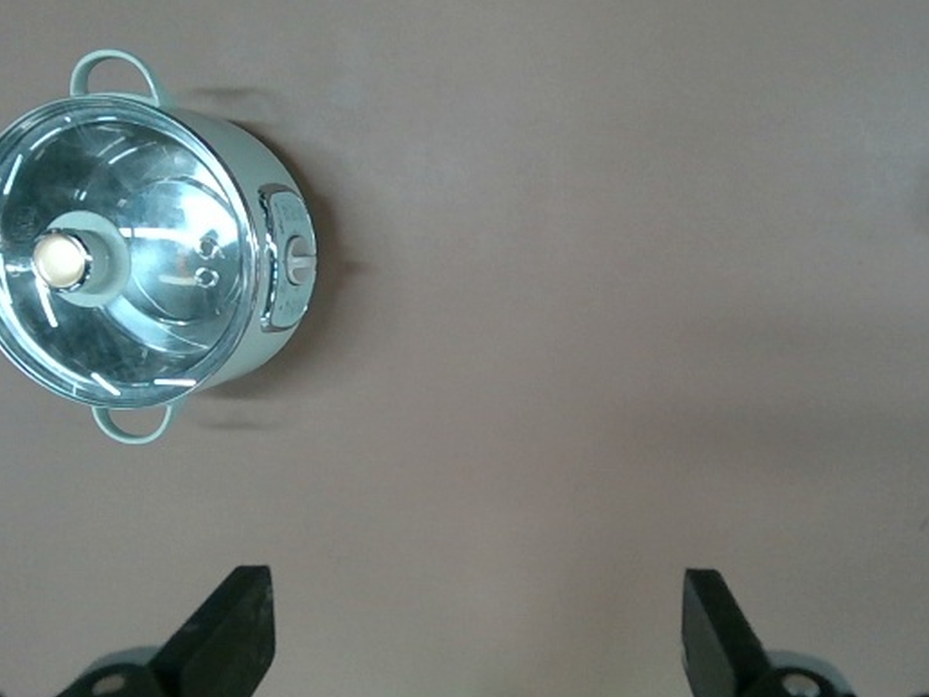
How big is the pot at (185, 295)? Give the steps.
Physical size ≈ 26.6 cm
Opposite edges: (17, 365), (249, 133)
Size in pixels = √((249 − 17)² + (365 − 133)²) = 328 px
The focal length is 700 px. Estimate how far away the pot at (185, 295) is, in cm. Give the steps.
Distance = focal length × physical size / size in pixels = 700 × 26.6 / 328 = 56.8 cm
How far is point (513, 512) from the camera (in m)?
0.687
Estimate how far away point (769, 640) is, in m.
0.687
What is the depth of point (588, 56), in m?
0.611
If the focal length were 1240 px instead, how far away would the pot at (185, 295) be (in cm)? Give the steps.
Distance = focal length × physical size / size in pixels = 1240 × 26.6 / 328 = 100.6 cm
